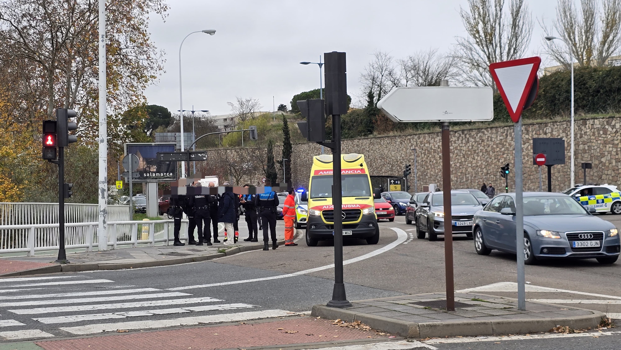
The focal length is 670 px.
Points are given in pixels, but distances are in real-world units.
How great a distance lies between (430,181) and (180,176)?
28962mm

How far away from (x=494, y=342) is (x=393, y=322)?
1032 mm

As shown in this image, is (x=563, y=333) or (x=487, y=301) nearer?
(x=563, y=333)

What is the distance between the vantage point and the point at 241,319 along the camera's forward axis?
316 inches

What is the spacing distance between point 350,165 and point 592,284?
10949 mm

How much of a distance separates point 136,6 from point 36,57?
16.5ft

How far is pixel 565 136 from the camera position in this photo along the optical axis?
157ft

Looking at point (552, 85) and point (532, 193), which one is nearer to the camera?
point (532, 193)

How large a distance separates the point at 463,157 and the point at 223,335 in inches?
2086

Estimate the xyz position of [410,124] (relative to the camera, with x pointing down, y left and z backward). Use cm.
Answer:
(-521, -1039, -6944)

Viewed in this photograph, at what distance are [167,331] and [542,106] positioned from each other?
164 feet

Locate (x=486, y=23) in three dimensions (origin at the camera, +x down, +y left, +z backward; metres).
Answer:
(-12.11, -14.07, -53.69)

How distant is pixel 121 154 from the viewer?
34781mm

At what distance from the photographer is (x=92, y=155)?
29.8 m

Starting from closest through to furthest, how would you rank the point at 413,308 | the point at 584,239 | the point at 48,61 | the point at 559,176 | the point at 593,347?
the point at 593,347
the point at 413,308
the point at 584,239
the point at 48,61
the point at 559,176

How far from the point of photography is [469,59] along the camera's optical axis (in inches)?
2203

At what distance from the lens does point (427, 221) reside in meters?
20.7

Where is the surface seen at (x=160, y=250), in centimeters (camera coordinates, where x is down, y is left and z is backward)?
(211, 421, -1878)

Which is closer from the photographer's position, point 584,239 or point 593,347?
point 593,347

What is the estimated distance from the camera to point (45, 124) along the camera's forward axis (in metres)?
14.9

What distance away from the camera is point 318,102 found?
824 centimetres

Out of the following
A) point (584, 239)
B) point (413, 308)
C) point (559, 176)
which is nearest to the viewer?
point (413, 308)

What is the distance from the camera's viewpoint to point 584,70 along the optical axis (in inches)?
1900
